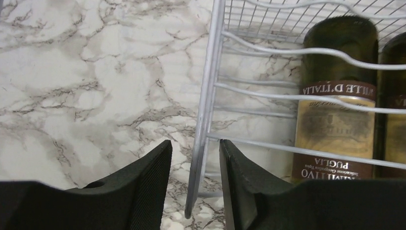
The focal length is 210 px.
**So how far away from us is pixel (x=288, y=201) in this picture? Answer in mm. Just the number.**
39

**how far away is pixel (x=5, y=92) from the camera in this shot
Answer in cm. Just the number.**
30.4

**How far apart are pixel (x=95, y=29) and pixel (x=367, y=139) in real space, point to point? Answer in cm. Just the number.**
35.8

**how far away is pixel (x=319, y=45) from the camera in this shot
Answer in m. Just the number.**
0.222

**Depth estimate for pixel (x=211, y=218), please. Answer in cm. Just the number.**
26.9

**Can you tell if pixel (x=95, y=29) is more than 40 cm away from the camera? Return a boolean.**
False

